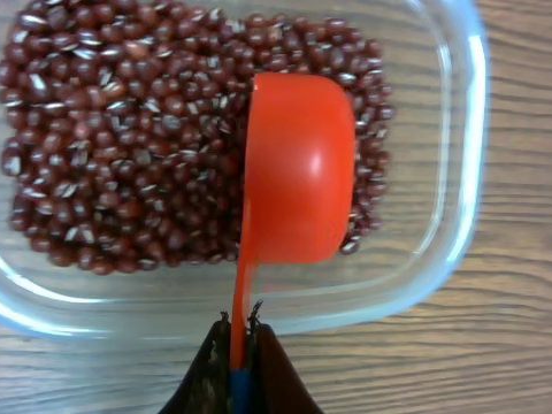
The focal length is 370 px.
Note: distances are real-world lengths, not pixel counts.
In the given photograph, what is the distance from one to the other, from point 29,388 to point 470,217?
0.240 meters

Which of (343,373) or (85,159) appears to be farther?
(343,373)

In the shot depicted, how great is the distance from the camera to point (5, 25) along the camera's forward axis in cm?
14.2

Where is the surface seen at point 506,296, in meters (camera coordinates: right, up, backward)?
(0.139, -0.054, -0.233)

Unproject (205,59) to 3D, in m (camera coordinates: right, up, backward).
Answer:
(-0.025, 0.052, -0.130)

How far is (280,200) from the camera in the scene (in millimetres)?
99

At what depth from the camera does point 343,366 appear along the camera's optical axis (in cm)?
20.4

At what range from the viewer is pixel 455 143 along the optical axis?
0.693 feet

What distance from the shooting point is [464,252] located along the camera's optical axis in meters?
0.221

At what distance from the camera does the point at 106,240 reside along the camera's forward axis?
0.414ft

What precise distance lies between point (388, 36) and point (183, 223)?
0.143m

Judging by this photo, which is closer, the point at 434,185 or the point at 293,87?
the point at 293,87

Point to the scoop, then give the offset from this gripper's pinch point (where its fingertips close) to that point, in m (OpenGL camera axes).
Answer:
(303,161), offset (0.013, 0.046, -0.003)

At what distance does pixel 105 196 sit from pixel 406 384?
194 mm

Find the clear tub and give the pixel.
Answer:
(475, 137)

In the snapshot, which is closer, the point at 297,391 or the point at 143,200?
the point at 297,391

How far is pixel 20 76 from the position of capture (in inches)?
4.38

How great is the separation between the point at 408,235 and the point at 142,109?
152 mm

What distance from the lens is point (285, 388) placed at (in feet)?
0.201
